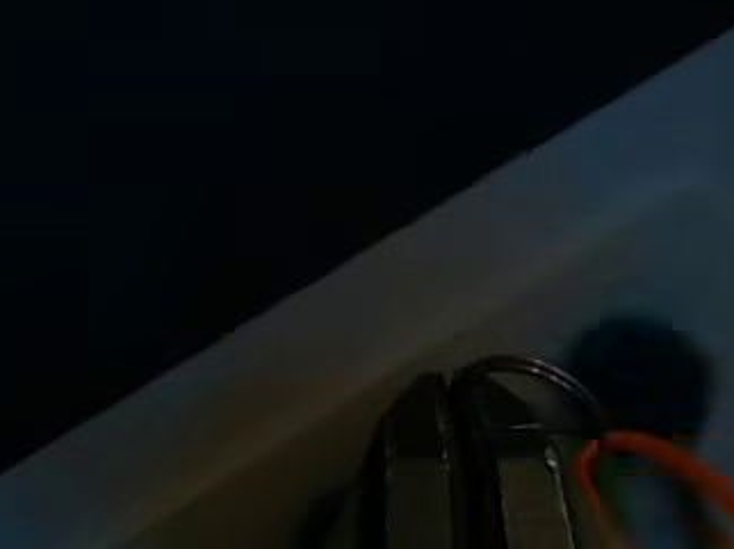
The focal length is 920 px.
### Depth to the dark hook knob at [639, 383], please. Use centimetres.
Looks like 12.0 centimetres.

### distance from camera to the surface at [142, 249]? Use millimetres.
The camera is 128 millimetres from the surface at [142, 249].

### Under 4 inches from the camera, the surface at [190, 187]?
no

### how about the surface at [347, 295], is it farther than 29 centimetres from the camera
no

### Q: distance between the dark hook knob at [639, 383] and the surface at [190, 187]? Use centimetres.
roughly 6.6 centimetres

